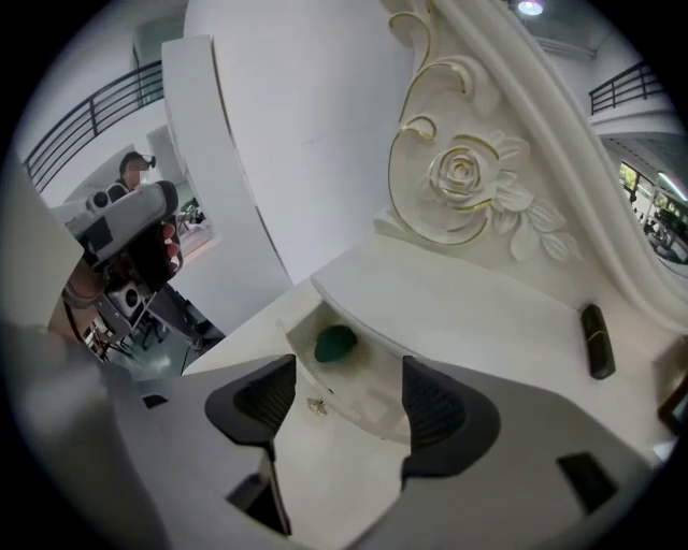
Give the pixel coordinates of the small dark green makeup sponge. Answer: (337, 343)
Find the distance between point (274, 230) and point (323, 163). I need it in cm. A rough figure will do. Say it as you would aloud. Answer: Sixty centimetres
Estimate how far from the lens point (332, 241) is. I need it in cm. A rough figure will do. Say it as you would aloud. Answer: Forty-eight centimetres
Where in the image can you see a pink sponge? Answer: Not in this picture
